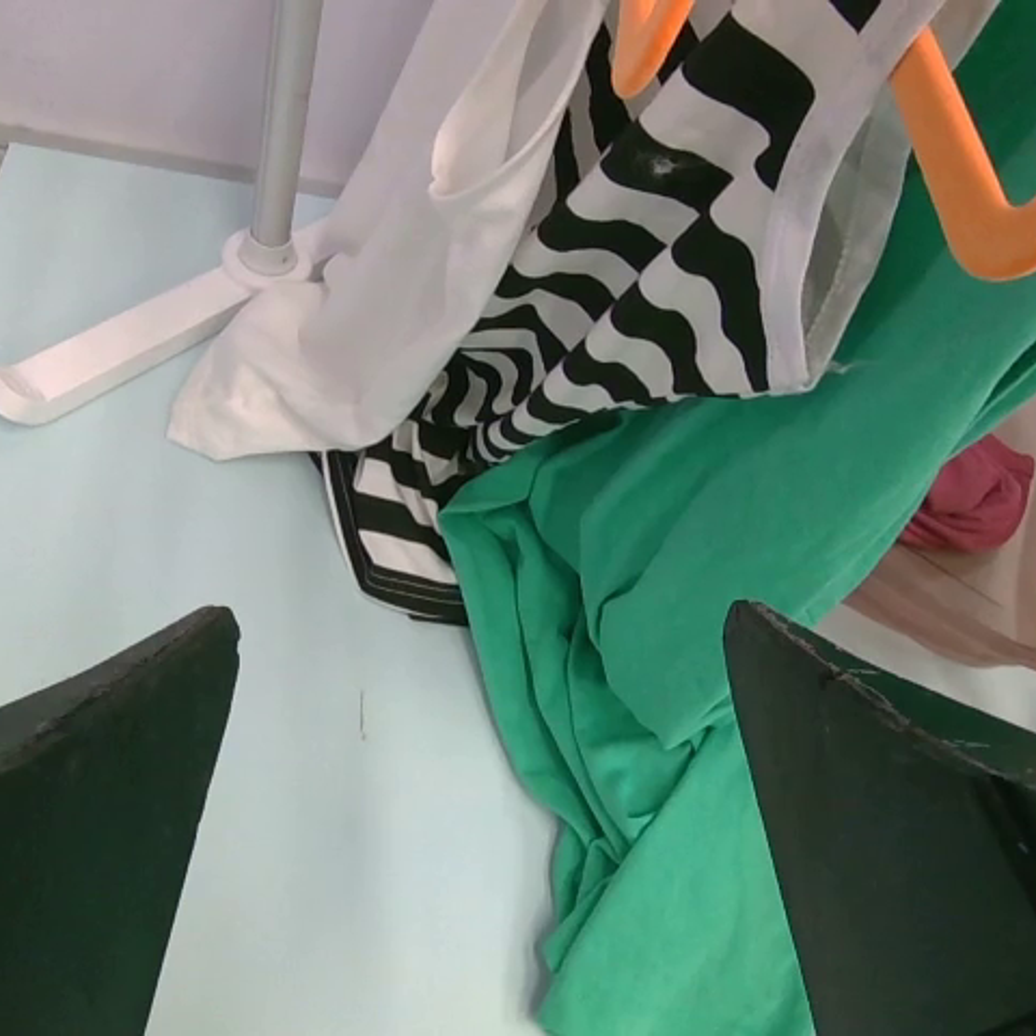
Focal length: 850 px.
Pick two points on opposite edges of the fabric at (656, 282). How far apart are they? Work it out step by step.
Real size ~ 10.8 cm
Opposite edges: (545, 212), (815, 383)
Apparent size = sqrt((815 - 545)**2 + (383 - 212)**2) = 320 px
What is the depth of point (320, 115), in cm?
59.6
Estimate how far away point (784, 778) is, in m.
0.121
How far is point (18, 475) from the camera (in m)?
0.438
